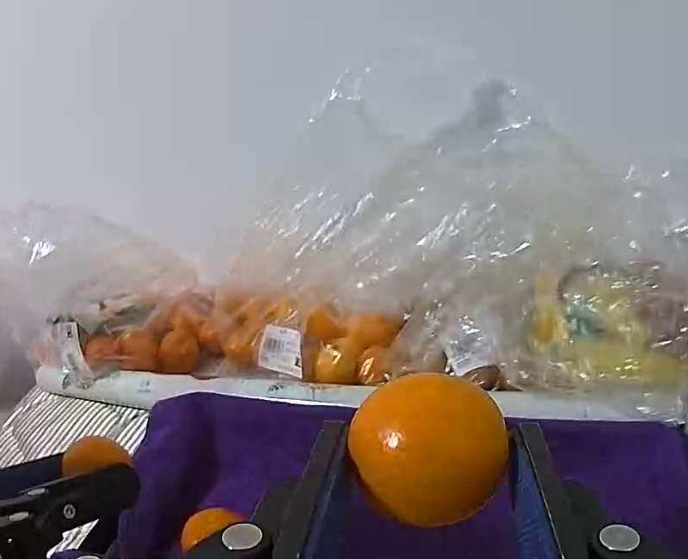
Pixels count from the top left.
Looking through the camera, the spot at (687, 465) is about two hundred twenty-five millimetres away.
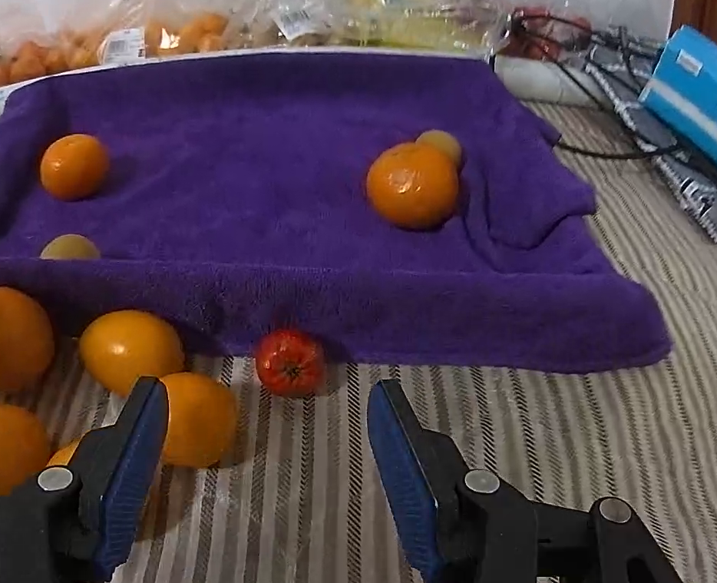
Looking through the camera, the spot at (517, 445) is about one hundred fifty-eight millimetres away.
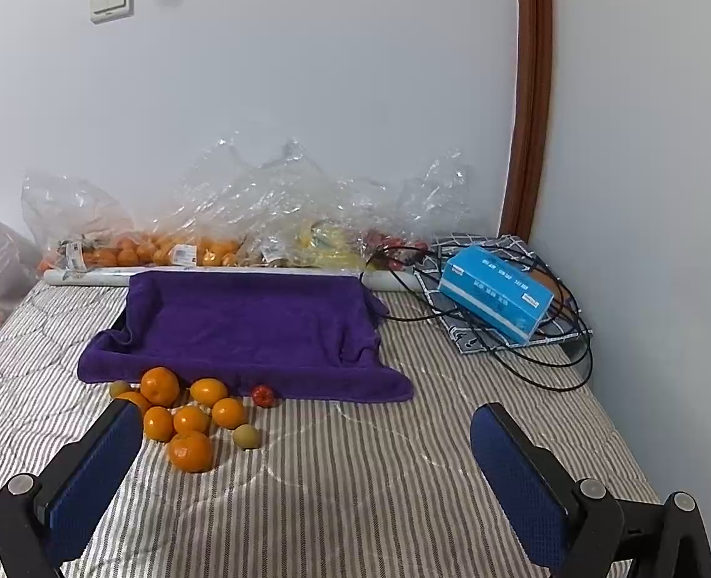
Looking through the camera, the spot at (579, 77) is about five hundred seventeen millimetres away.
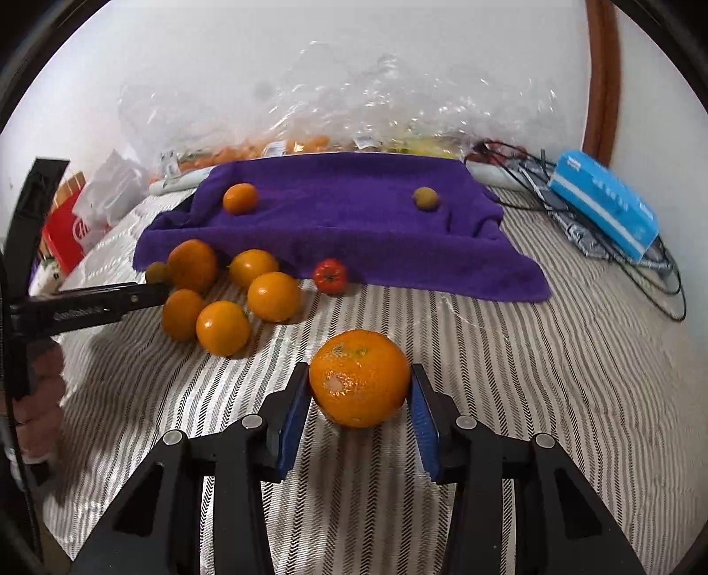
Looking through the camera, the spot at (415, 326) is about one hundred sixty-seven millimetres away.
